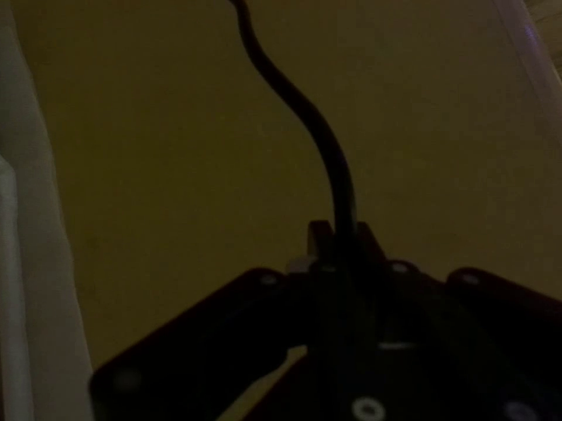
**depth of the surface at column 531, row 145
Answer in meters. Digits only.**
0.302

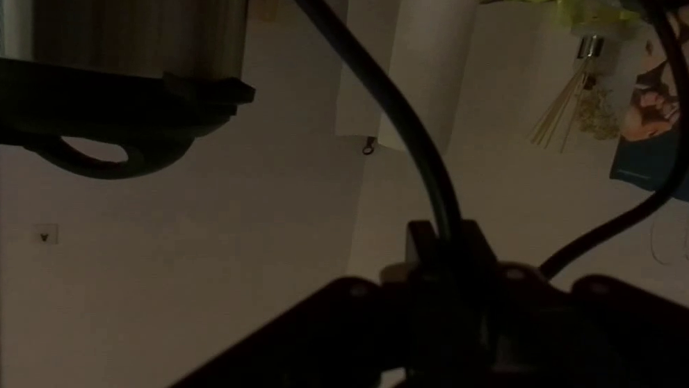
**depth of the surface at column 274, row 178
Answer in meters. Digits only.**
1.591

